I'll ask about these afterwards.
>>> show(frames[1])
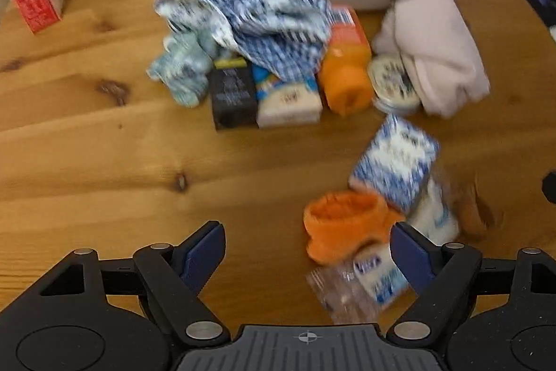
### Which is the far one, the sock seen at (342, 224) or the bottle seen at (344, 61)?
the bottle

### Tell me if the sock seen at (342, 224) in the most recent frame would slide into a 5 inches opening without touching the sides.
yes

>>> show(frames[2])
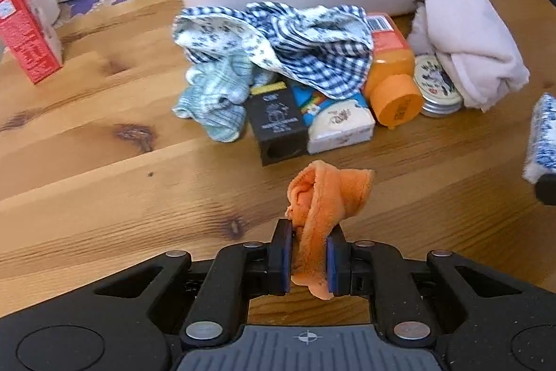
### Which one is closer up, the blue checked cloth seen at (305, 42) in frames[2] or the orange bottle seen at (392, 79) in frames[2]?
the blue checked cloth

